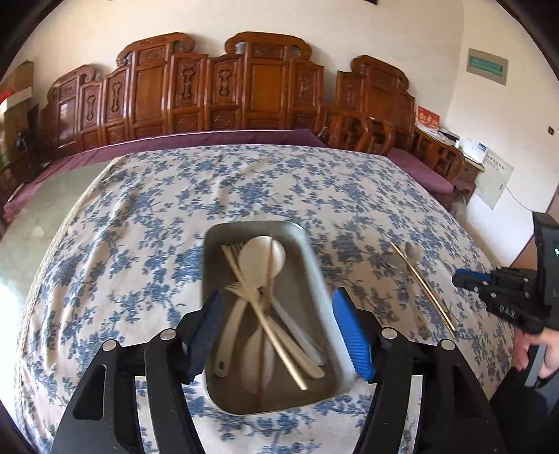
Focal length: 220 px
quick check: point <407, 288> or point <289, 400> closer to cam?
point <289, 400>
Is point <289, 112> more remote from the camera than point <283, 326>? True or false?
true
Point <374, 68> is how far from the camera? Round it.
102 centimeters
Looking at this photo, what's the depth of point <268, 398>? Round it.
16 centimeters
how far away is point <235, 283> from the camera in this shot
Round it.
25 centimeters
Kindly provide the distance between point <289, 400> and point <268, 398>. Round it.
2 centimeters
How far would I have to move to get from point <374, 68> to point <283, 326> in a straight line? Round it.
163 centimeters
